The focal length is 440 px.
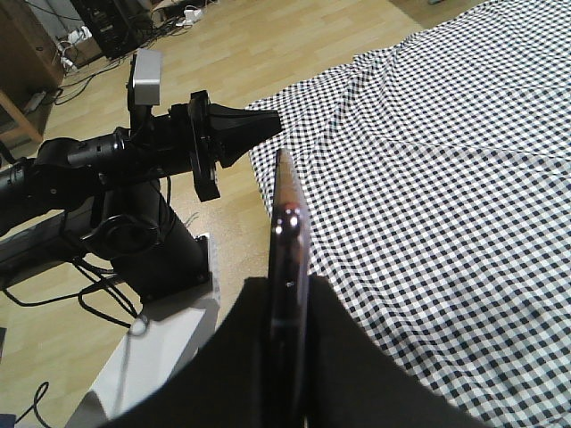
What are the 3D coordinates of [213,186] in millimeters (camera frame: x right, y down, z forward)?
(-70, -13, 417)

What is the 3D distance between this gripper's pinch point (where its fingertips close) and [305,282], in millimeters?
24

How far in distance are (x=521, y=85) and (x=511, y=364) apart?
0.730m

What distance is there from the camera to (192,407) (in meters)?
0.068

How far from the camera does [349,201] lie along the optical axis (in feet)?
3.204

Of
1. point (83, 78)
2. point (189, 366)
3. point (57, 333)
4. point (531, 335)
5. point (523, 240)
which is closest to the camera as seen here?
point (189, 366)

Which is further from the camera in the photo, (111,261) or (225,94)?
(225,94)

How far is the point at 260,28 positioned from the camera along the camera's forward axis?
118.99 inches

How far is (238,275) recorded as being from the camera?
61.77 inches

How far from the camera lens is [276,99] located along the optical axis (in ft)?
4.492

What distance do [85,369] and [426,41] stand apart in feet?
4.860

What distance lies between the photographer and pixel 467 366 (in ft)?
2.095

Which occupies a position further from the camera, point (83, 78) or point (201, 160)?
point (83, 78)

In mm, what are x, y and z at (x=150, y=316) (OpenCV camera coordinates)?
(-166, 140, 533)

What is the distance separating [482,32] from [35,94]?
314.9 centimetres

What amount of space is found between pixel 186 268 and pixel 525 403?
480 millimetres

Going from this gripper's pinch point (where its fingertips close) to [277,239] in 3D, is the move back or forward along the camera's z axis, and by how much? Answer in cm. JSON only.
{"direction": "back", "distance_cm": 2.0}

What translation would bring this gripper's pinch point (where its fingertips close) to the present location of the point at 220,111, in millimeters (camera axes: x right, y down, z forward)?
(-70, -125, 341)

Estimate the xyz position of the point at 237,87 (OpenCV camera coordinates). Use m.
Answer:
(-0.287, -0.652, 2.534)

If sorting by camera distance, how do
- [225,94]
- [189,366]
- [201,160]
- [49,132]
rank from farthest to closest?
[49,132], [225,94], [201,160], [189,366]

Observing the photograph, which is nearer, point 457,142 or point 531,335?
point 531,335

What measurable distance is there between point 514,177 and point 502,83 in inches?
13.15

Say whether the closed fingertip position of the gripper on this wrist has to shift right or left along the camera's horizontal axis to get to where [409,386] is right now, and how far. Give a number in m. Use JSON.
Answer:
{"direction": "right", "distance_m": 0.020}

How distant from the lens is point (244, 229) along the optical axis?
5.669 ft

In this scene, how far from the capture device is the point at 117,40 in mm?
3326

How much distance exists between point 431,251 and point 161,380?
0.553m

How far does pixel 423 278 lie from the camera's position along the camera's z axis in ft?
2.618
